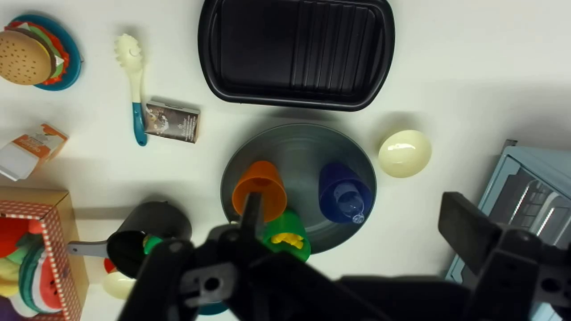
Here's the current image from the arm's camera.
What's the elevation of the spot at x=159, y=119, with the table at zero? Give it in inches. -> It's 0.7 inches up.
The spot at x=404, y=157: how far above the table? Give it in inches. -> It's 0.8 inches up.
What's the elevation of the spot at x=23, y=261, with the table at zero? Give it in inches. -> It's 3.8 inches up.
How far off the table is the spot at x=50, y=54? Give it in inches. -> Its height is 1.7 inches.
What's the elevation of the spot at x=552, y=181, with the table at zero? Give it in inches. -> Its height is 5.4 inches.
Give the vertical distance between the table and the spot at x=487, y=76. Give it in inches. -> It's 0.0 inches up.
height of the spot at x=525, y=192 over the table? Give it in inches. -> Its height is 3.3 inches.
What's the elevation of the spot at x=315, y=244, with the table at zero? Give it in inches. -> It's 1.0 inches up.
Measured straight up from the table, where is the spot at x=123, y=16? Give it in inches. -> It's 0.0 inches up.
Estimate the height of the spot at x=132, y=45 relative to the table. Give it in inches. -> It's 0.7 inches up.
